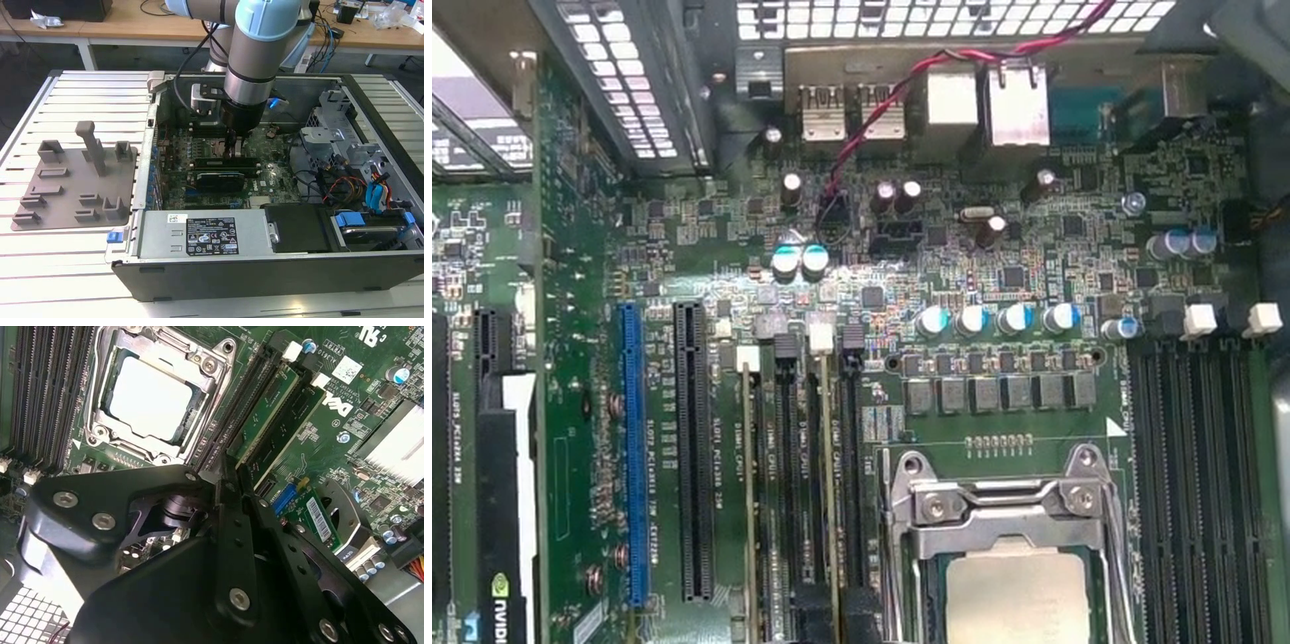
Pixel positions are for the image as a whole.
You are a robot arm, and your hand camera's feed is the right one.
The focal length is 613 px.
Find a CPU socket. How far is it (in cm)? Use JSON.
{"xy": [1011, 602], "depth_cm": 18.3}
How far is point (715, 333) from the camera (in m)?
0.192
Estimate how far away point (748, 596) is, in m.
0.178
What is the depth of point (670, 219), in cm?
19.5
